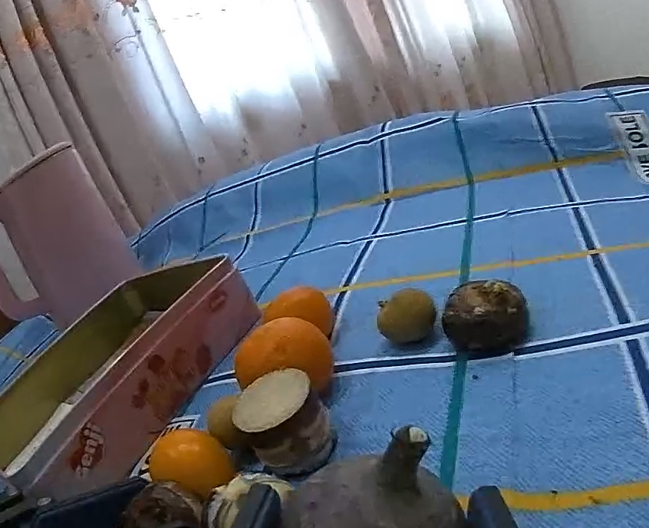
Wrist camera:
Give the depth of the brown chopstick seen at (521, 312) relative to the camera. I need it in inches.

no brown chopstick in view

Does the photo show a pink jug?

yes

